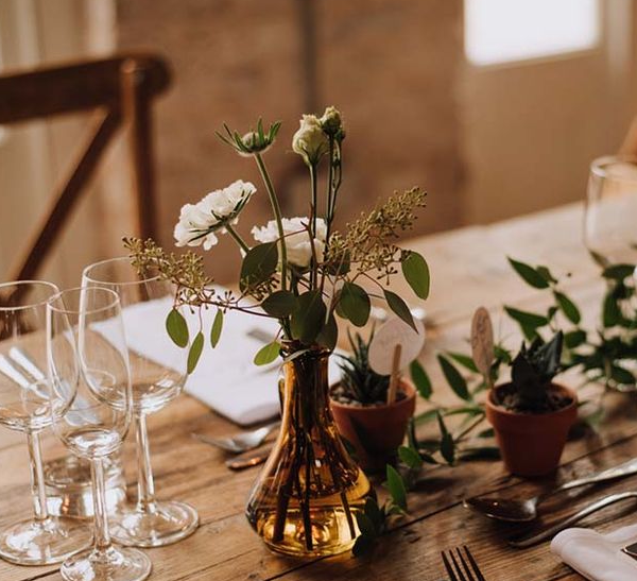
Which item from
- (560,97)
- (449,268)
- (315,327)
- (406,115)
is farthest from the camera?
(560,97)

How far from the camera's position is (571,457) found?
1.28 meters

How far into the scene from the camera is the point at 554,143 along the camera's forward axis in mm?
4458

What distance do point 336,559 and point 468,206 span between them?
121 inches

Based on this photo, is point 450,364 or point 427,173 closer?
point 450,364

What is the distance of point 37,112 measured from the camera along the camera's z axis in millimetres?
2312

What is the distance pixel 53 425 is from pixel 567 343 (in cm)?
67

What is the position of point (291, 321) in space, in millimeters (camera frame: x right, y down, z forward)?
(-24, 27, 1015)

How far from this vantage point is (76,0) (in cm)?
315

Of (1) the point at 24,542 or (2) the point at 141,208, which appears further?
(2) the point at 141,208

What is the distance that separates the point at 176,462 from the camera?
1305mm

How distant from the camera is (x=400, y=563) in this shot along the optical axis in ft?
3.53

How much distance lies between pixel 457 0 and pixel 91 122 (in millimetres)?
1288

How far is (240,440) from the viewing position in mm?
1334

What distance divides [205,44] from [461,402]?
6.80ft

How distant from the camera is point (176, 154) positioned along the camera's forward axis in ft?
10.7

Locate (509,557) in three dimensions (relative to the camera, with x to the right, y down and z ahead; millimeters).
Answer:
(181, 253, 1082)

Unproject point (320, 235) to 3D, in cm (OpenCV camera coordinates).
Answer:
(0, -5, 105)

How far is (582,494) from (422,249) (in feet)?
2.98

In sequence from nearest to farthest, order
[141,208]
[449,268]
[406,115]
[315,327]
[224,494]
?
1. [315,327]
2. [224,494]
3. [449,268]
4. [141,208]
5. [406,115]

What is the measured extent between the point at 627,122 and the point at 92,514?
381cm

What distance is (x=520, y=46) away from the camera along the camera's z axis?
4326mm
